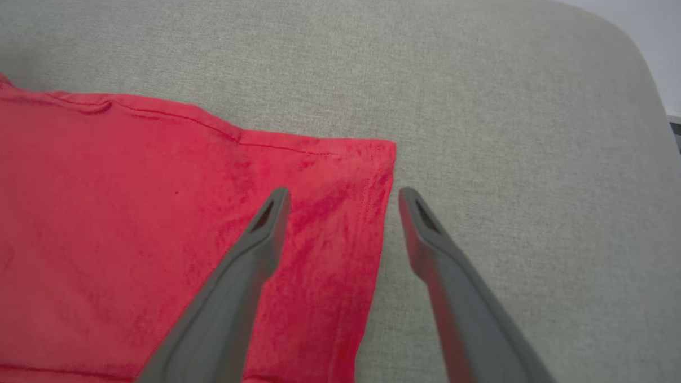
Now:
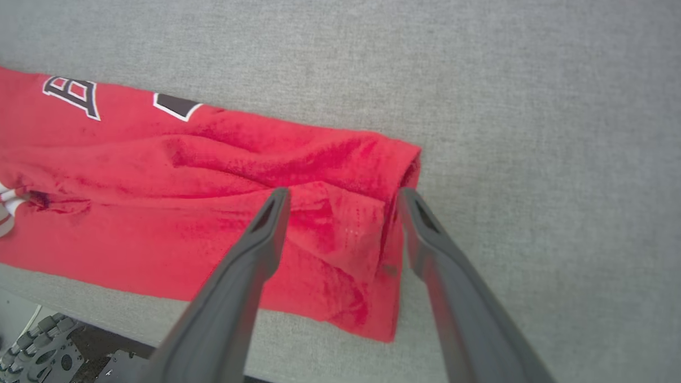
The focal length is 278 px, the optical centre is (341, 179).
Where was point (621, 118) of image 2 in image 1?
[543, 309]
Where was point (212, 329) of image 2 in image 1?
on the gripper
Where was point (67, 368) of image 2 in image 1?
out of view
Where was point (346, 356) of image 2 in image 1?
out of view
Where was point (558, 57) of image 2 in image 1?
[491, 245]
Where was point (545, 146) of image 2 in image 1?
hidden
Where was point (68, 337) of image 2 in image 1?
out of view
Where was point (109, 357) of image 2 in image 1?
out of view
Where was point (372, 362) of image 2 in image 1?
out of view
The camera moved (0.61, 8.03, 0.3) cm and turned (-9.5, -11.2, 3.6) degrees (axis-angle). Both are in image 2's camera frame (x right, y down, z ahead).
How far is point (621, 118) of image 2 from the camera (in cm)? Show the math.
Match in image 1: (543, 309)
Lens distortion: too large to triangulate
Depth by eye ≈ 15.0 cm
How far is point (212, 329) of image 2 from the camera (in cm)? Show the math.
Match in image 1: it moves with the camera, so can't triangulate
Depth by eye ≈ 5.8 cm
